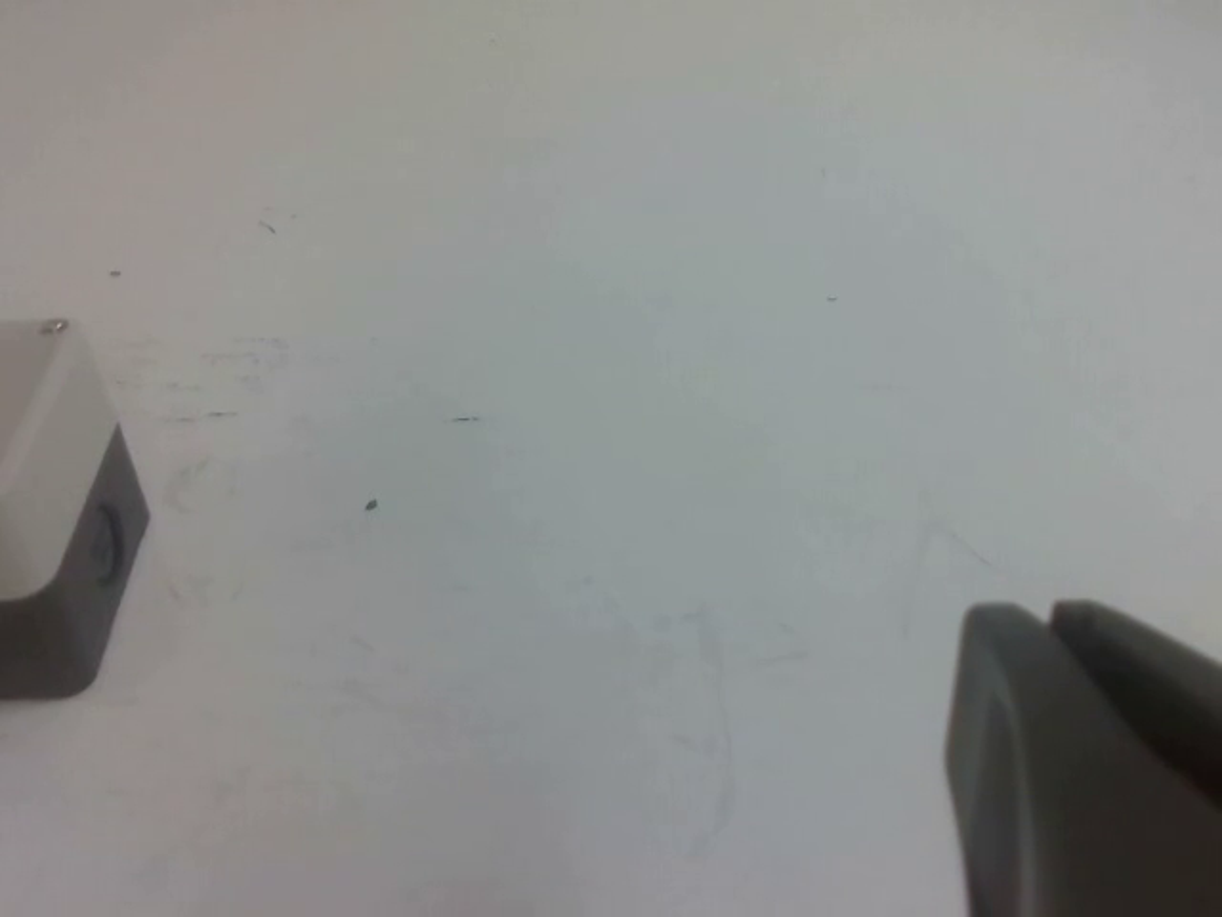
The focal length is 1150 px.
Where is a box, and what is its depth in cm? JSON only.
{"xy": [56, 505], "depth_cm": 26.8}
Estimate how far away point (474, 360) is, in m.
0.385
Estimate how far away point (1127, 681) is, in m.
0.083
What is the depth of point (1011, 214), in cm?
44.9
